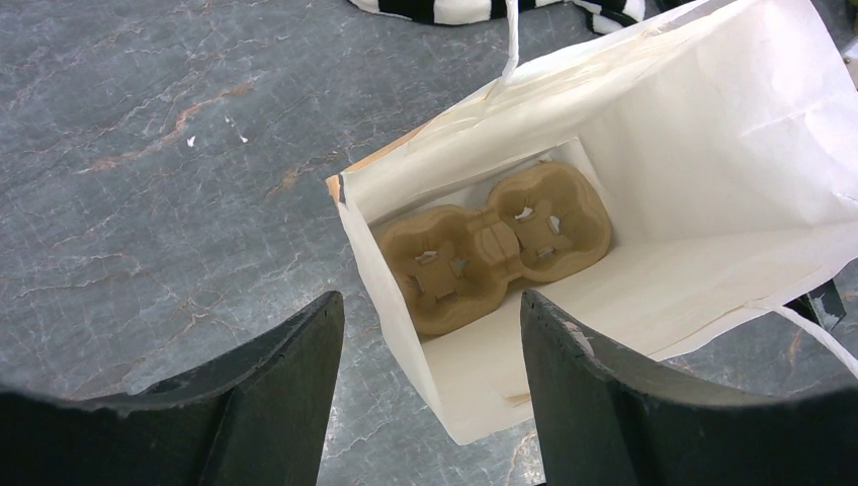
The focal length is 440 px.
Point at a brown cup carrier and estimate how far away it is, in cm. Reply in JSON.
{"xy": [456, 250], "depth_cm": 40.6}
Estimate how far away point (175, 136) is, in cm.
40.6
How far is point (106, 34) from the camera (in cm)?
40.5
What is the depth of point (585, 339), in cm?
9.9
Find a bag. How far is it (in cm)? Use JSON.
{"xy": [695, 108], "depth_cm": 25.4}
